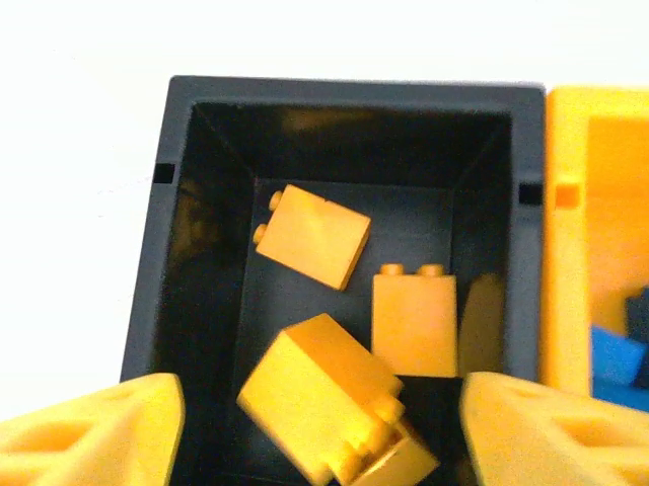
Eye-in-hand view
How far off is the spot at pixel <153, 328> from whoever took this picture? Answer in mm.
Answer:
121 mm
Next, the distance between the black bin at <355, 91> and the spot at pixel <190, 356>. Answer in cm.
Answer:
10.8 cm
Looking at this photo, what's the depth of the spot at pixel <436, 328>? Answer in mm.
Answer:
152 mm
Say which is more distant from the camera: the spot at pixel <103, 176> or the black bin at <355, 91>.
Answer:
The spot at pixel <103, 176>
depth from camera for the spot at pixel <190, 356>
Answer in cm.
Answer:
14.4 cm
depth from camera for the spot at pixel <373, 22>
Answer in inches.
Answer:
8.4 in
